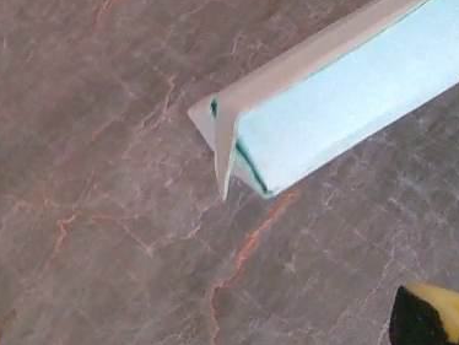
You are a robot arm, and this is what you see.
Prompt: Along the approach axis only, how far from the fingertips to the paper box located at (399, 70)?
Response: roughly 9.6cm

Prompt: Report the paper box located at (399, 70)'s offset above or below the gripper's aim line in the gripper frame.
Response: up by 1.7cm

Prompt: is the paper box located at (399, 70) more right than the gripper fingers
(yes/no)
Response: yes

